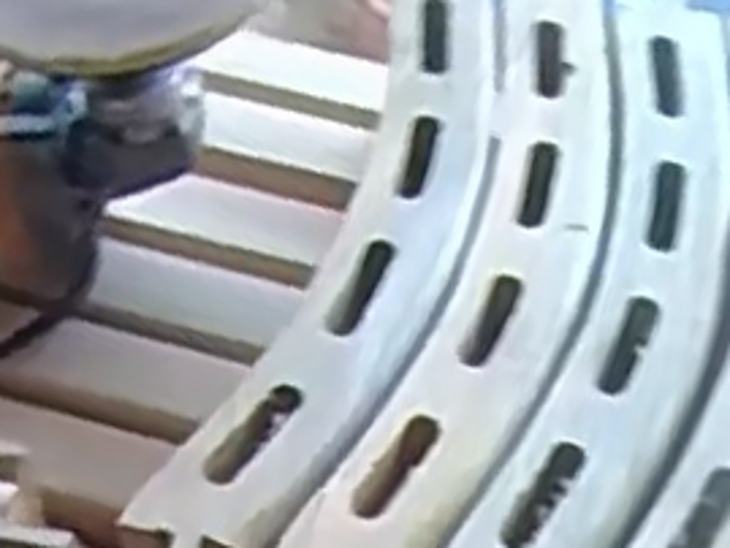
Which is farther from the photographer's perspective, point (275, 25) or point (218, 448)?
point (275, 25)

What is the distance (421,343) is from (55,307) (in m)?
0.18

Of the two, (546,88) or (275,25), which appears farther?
(275,25)

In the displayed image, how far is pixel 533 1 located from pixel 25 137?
8.22 inches

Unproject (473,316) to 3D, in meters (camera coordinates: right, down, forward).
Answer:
(0.038, 0.015, 0.584)

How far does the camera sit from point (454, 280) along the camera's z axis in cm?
59.3

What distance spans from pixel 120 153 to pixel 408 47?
120mm

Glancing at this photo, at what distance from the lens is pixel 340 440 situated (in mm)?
549

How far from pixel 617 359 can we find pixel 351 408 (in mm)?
92

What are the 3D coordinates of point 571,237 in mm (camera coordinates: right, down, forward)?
(74, -13, 607)

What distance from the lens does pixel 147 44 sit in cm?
60.7

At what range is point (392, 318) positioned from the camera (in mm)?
582

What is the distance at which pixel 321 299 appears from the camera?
0.59m

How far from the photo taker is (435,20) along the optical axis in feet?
2.24

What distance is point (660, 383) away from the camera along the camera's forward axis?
0.56 m

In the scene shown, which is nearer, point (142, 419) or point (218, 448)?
point (218, 448)

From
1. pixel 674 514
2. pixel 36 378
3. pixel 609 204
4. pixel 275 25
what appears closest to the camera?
pixel 674 514

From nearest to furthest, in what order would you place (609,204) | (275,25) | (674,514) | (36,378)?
1. (674,514)
2. (609,204)
3. (36,378)
4. (275,25)

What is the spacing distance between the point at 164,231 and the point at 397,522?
8.87 inches

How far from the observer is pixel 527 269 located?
0.60 m

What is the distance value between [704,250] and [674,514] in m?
0.12

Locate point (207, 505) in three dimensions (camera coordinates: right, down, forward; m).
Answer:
(-0.049, 0.073, 0.531)

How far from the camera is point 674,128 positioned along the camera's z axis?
64.2 cm
